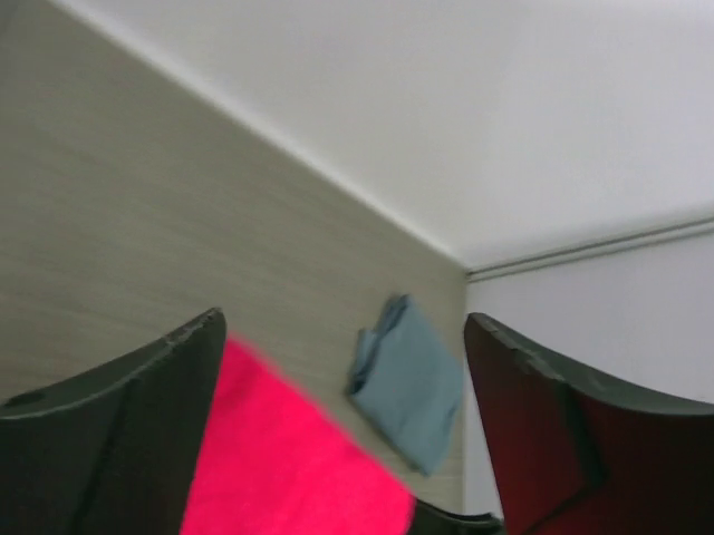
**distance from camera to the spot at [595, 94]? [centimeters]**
Looking through the camera, the spot at [595, 94] is about 54.1 centimeters away.

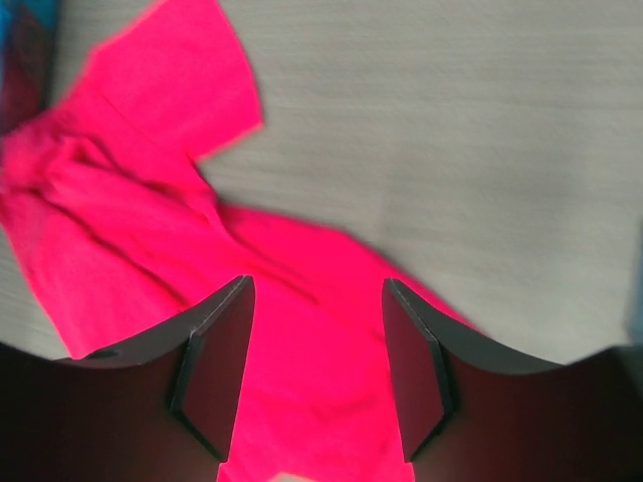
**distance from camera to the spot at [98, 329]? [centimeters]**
Looking through the camera, the spot at [98, 329] is about 43.1 centimeters away.

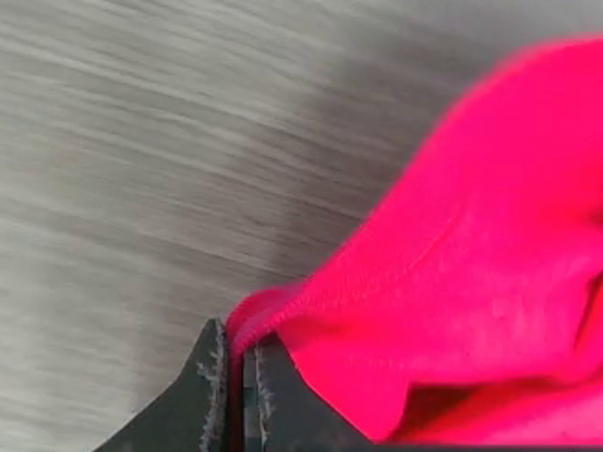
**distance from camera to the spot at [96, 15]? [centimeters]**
Looking through the camera, the spot at [96, 15] is about 22.4 centimeters away.

